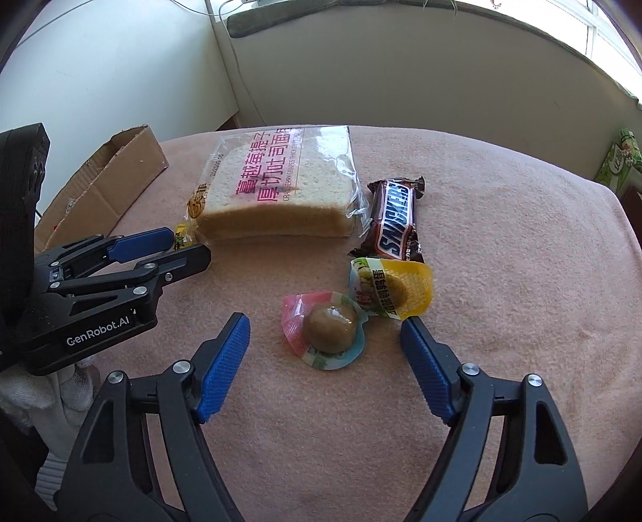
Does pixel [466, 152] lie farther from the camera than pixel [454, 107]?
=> no
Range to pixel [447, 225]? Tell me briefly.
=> About 14.9 centimetres.
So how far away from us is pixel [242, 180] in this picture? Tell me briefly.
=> About 14.8 centimetres.
